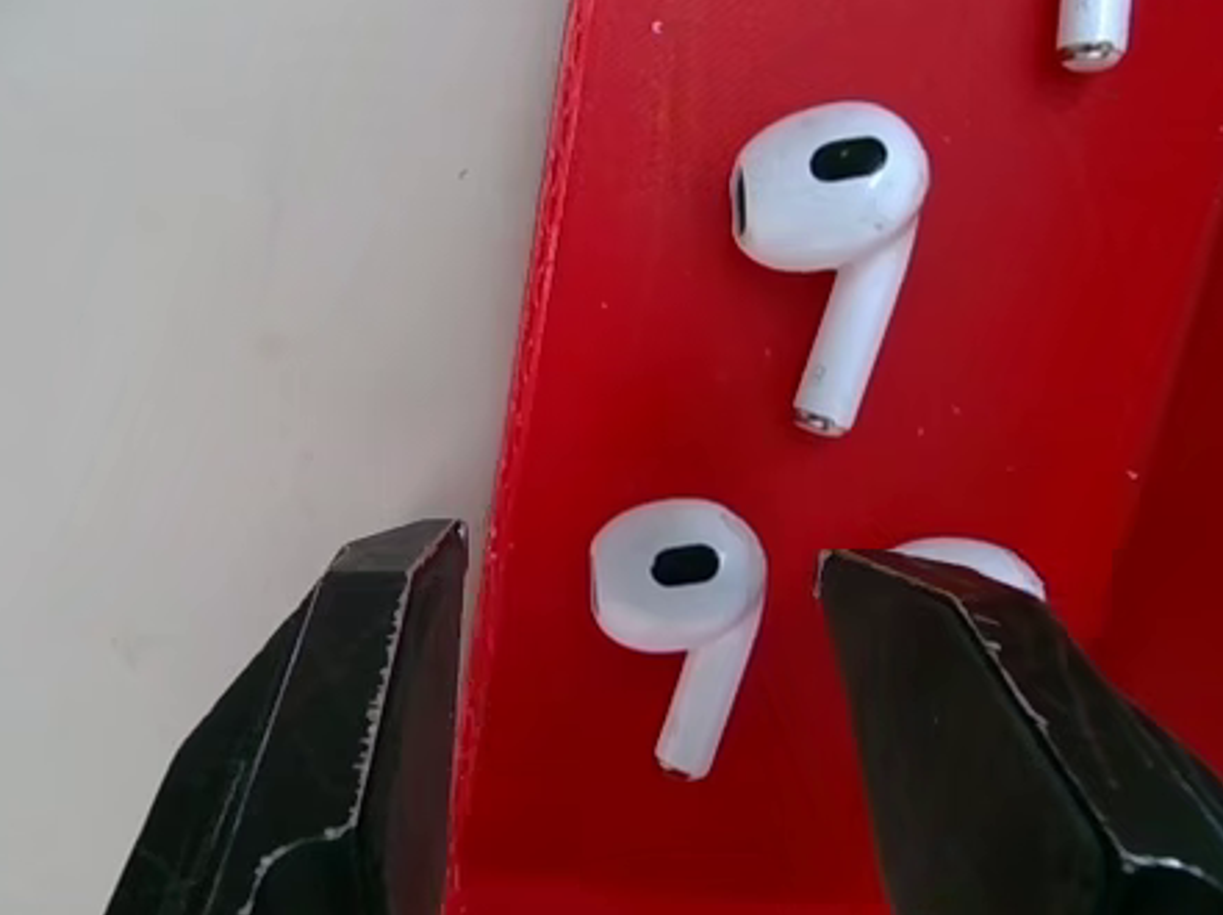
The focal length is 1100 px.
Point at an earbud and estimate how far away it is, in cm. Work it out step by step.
Pixel: (830, 184)
Endpoints: (738, 242), (899, 282)
Apparent size = sqrt((899 - 738)^2 + (282 - 242)^2) = 166 px
Actual size ≈ 1.6 cm
Depth = focal length * actual size / apparent size = 1100 * 1.6 / 166 = 10.6 cm
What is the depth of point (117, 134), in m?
0.104
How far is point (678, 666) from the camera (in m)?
0.118
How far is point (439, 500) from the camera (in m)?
0.114
